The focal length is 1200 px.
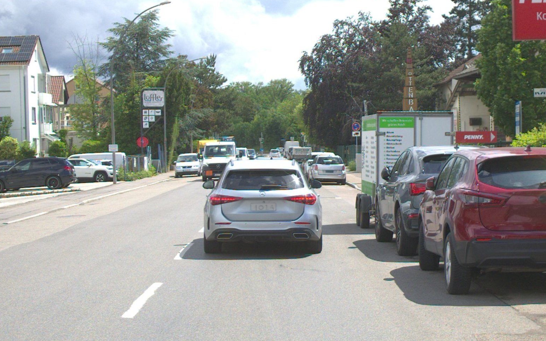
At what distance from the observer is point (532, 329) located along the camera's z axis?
10.8 metres

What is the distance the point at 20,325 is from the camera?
1124 centimetres

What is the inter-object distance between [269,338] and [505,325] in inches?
91.9

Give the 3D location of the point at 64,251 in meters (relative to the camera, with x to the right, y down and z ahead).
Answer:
(-3.48, 1.35, 20.17)

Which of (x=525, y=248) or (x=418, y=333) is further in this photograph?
(x=525, y=248)

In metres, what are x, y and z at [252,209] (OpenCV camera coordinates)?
(-0.29, 0.55, 17.13)

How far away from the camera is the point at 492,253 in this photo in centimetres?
1234

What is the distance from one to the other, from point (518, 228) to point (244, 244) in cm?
582

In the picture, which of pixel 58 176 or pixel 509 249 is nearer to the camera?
pixel 509 249

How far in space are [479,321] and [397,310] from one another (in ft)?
3.32

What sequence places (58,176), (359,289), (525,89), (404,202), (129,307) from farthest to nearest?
(58,176) → (525,89) → (404,202) → (359,289) → (129,307)

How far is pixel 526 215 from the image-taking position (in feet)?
40.4

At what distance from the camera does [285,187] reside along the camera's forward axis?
17.3m

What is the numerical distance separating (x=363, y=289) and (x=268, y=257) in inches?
169

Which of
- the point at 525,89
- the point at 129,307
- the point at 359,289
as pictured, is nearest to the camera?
the point at 129,307

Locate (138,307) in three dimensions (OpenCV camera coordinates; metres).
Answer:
(-1.38, 1.40, 12.33)

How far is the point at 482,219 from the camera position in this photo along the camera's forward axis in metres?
12.5

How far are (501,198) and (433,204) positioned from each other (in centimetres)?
300

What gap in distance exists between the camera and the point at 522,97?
1735 inches

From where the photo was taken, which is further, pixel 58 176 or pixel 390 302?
pixel 58 176

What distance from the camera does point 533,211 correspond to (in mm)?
12380

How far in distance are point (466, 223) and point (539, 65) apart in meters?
30.0

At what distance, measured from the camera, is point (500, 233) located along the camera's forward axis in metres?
12.4
